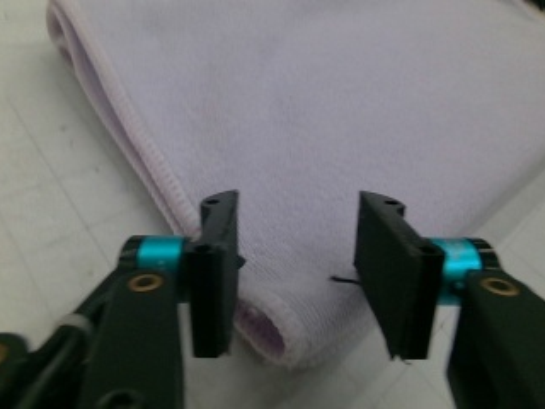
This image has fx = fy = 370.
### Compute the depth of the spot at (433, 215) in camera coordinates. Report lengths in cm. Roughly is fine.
16cm

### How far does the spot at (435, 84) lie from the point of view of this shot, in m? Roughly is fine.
0.23m

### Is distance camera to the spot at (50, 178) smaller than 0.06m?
no

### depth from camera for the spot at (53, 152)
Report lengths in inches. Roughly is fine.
5in

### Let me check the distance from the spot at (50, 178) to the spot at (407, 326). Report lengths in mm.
122mm

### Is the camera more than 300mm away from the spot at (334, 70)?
no

